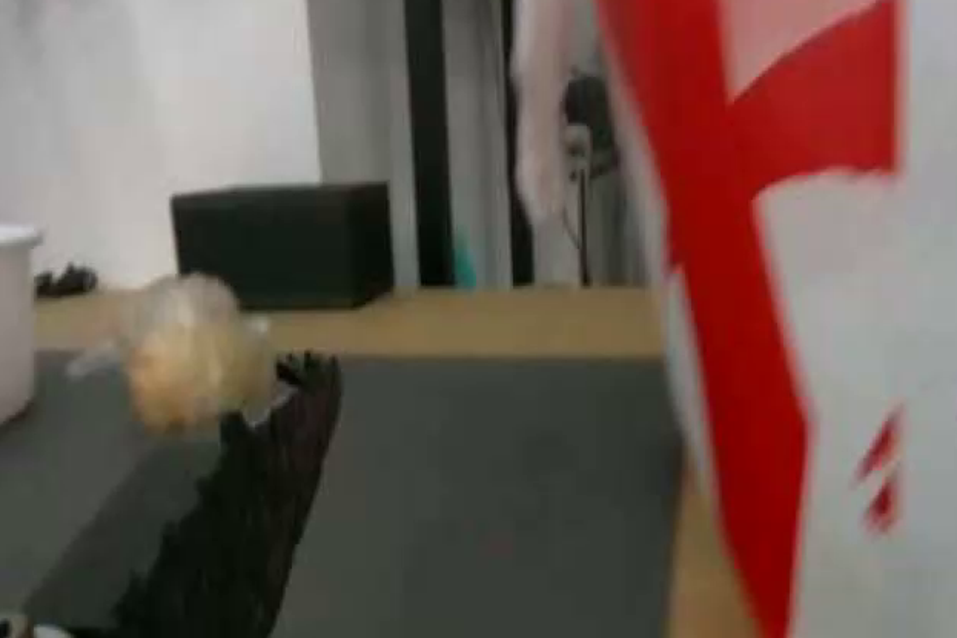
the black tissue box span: 0.229 m
